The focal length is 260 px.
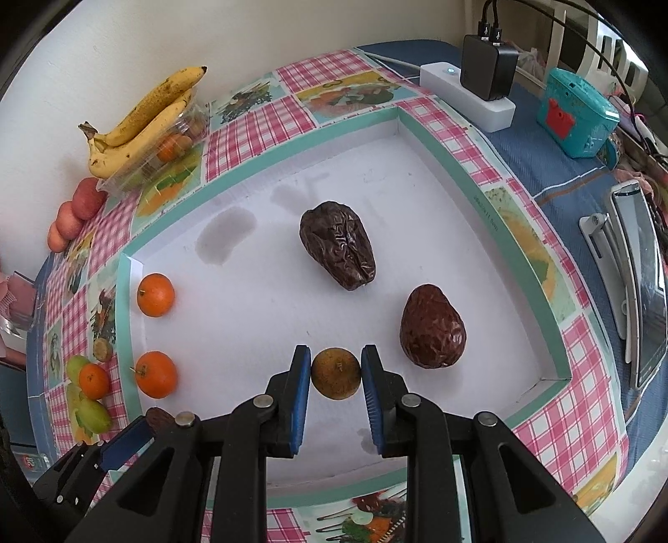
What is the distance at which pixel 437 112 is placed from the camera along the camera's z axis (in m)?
0.192

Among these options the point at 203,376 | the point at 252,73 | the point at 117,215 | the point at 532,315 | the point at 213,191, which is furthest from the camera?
the point at 252,73

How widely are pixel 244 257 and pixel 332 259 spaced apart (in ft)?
0.260

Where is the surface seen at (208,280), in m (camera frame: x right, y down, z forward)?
(-0.098, -0.005, 0.186)

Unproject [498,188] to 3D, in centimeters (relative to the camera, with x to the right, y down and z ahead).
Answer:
(13.4, -8.0, 16.5)

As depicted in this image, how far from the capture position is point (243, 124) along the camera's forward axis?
25.7cm

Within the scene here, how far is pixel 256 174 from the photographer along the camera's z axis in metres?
0.192

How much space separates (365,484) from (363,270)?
120 millimetres

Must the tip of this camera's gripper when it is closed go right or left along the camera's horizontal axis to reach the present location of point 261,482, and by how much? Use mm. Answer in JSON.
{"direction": "left", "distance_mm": 18}

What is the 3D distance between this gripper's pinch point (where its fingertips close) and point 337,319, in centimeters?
3.2

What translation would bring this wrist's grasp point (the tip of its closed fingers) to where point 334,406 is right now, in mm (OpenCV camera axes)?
(0, 35, 12)

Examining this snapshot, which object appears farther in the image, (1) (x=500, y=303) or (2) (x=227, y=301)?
(2) (x=227, y=301)

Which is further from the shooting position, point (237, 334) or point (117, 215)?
point (117, 215)

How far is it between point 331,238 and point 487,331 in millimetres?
110

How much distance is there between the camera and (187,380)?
0.164 meters

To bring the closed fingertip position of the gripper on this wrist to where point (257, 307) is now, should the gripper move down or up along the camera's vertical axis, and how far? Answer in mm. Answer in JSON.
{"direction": "up", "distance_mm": 22}

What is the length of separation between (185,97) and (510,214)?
1.290ft

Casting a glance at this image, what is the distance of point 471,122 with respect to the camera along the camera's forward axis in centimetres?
19.5

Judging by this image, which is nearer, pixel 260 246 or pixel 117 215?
pixel 260 246

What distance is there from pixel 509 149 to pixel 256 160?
0.747ft

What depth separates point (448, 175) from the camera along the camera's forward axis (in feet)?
0.516

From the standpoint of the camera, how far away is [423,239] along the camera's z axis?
0.161 meters

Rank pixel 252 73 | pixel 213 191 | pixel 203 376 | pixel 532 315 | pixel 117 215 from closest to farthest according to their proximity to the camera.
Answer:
pixel 532 315
pixel 203 376
pixel 213 191
pixel 117 215
pixel 252 73

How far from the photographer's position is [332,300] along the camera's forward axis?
0.161 meters

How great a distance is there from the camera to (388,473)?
0.388 ft

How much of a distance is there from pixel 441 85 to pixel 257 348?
31.3cm

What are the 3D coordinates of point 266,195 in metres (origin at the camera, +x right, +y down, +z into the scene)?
(-0.055, -0.077, 0.200)
